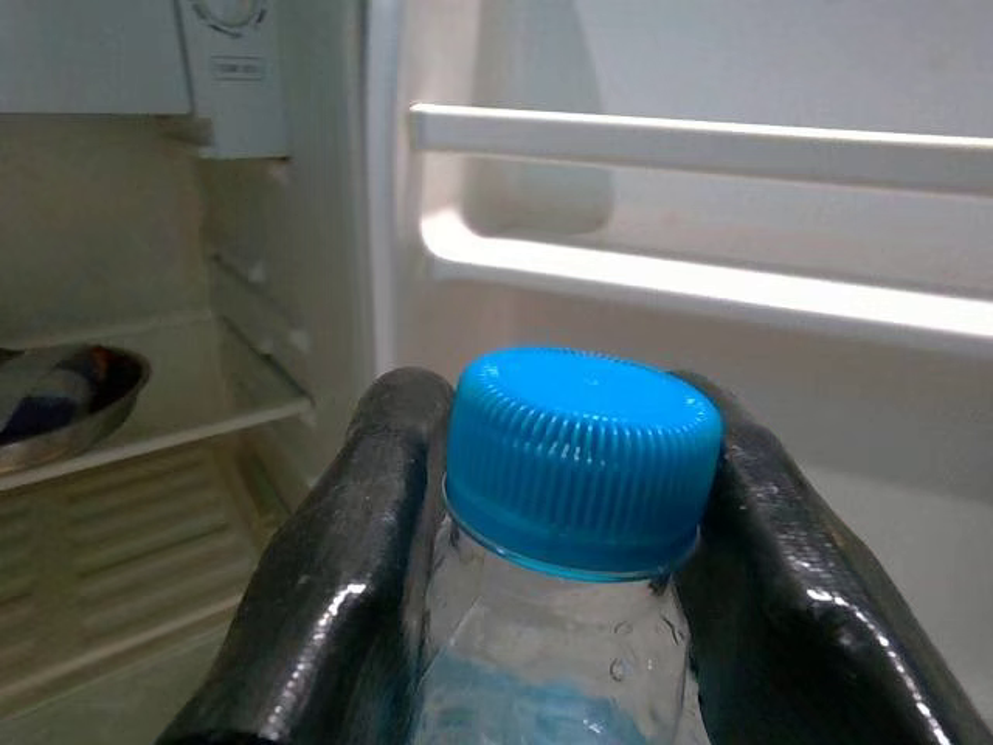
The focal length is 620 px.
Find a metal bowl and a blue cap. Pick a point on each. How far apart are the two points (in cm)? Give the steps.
Metal bowl: pixel (129, 371), depth ≈ 44.8 cm
Blue cap: pixel (584, 453), depth ≈ 6.0 cm
Offset across the image ≈ 27.3 cm
Depth offset = 44.8 − 6.0 = 38.8 cm
Straight-line distance = √(offset across the image² + depth offset²) = √(27.3² + 38.8²) = 47.4 cm
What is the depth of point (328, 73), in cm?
31.9
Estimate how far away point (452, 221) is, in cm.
23.1
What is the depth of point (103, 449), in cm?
40.6
